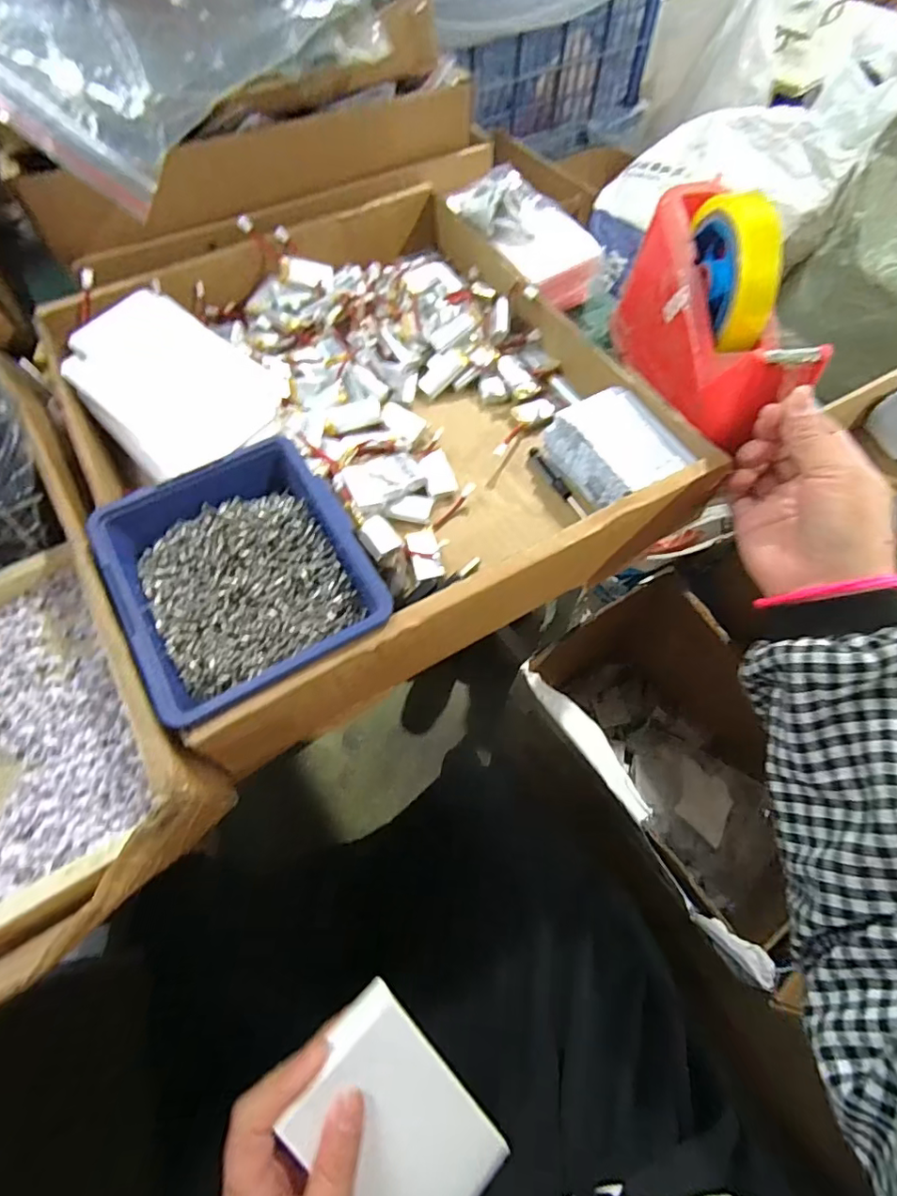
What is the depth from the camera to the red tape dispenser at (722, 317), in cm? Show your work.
Opposite edges: (647, 226), (815, 384)
True size across the view ≈ 15.3 cm
Apparent size = sqrt((815 - 647)^2 + (384 - 226)^2) = 231 px
Focal length ≈ 550 px
Distance from the camera = focal length * true size / apparent size = 550 * 15.3 / 231 = 36.4 cm
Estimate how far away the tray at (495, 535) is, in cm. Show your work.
Opposite edges: (184, 746), (719, 453)
True size across the view ≈ 43.4 cm
Apparent size = sqrt((719 - 184)^2 + (746 - 453)^2) = 610 px
Distance from the camera = focal length * true size / apparent size = 550 * 43.4 / 610 = 39.1 cm
